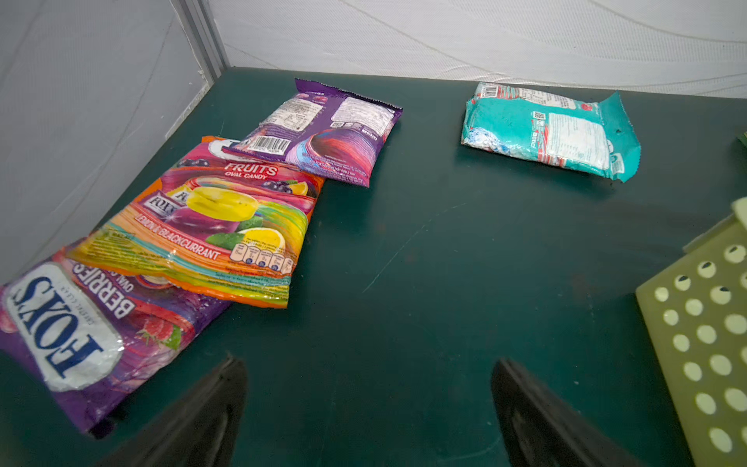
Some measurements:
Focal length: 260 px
vertical aim offset for the purple bag at <324, 137>, gripper frame (centimeters; count down as positive) = -4.6
the purple bag at <324, 137> side relative to gripper (left/right) = left
depth to the purple bag at <324, 137> (centimeters) = 25.1
